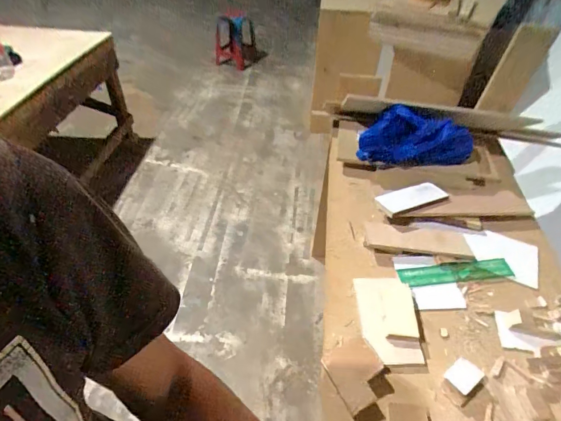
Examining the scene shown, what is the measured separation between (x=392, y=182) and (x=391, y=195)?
99 millimetres

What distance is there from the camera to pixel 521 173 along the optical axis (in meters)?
1.231

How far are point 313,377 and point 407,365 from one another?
2.641 feet

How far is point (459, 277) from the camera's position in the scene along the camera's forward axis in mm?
734

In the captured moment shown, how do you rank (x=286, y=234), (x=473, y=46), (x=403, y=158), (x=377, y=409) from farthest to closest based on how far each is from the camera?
(x=286, y=234) > (x=473, y=46) > (x=403, y=158) > (x=377, y=409)

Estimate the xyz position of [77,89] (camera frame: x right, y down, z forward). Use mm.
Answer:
(-1279, -761, 2203)

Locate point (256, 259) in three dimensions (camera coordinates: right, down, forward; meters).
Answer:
(-0.118, 0.244, 1.729)

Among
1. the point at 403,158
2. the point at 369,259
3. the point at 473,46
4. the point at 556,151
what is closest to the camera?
the point at 369,259

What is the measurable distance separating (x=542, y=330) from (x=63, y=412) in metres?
0.757

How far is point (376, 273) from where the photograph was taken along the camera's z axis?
746 mm

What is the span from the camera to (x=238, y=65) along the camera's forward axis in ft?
7.688

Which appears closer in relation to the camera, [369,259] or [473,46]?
[369,259]

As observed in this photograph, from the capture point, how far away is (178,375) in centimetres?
35.0

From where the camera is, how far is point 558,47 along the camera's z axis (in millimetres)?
1572

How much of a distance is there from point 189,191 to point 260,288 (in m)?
0.838

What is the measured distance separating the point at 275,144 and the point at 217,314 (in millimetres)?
1088

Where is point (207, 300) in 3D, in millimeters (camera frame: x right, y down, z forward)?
(-331, 410, 1586)

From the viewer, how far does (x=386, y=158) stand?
0.900m

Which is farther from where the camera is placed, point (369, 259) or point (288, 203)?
point (288, 203)

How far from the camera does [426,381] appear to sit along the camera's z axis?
60.4 centimetres

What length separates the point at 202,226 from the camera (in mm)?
1879

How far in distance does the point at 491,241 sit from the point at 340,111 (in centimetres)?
50.3

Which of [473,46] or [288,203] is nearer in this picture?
[473,46]
